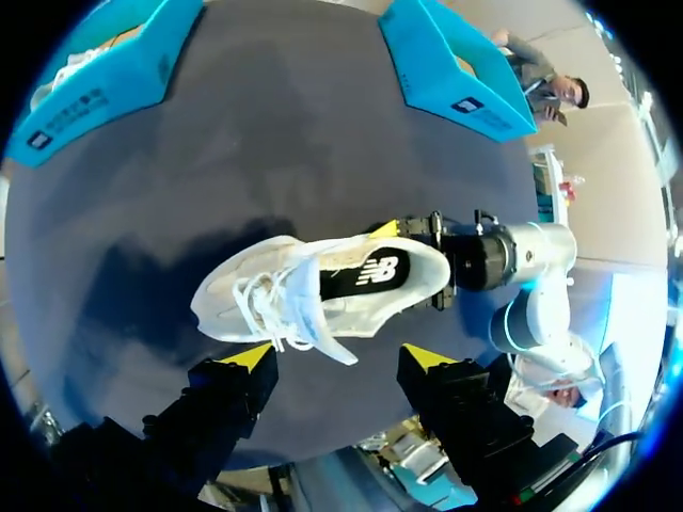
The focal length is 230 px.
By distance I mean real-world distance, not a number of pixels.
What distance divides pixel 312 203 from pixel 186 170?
17.5 cm

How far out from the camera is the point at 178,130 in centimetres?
20.5

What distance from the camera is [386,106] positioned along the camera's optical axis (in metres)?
0.32

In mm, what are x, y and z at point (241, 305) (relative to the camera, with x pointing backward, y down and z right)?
(-188, 40, -89)

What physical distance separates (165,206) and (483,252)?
0.38m

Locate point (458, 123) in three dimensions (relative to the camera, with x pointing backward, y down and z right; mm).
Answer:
(-385, -309, 266)

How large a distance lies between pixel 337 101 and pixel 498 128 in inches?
16.10

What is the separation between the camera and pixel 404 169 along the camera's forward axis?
0.34 m

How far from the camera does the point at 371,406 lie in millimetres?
353

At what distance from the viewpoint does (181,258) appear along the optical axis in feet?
0.75

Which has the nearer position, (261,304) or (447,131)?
(261,304)

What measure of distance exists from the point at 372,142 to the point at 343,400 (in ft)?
1.38

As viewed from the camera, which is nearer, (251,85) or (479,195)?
(251,85)

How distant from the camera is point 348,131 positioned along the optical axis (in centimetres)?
29.7

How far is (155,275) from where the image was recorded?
0.21m

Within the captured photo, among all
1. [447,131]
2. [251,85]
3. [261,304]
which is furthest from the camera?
[447,131]

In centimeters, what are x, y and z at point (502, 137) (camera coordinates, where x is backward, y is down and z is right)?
(-41.9, -33.2, 43.5)

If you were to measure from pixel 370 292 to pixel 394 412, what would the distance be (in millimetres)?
294

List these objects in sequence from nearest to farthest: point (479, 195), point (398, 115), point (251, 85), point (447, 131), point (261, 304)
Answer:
1. point (261, 304)
2. point (251, 85)
3. point (398, 115)
4. point (447, 131)
5. point (479, 195)

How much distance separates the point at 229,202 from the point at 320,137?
0.15m

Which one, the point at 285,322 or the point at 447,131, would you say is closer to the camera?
the point at 285,322

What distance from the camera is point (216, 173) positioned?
0.24 metres

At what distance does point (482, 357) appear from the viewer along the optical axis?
1.589ft
